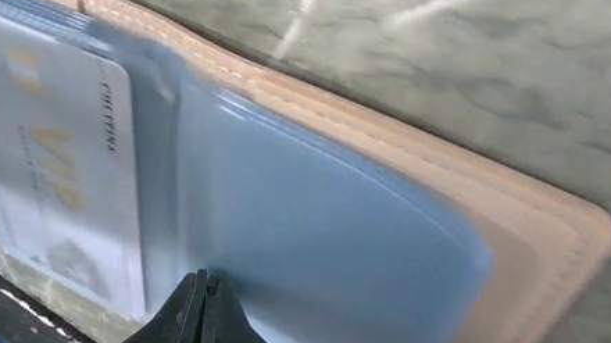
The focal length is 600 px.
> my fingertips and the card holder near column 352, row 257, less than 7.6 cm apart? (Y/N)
Y
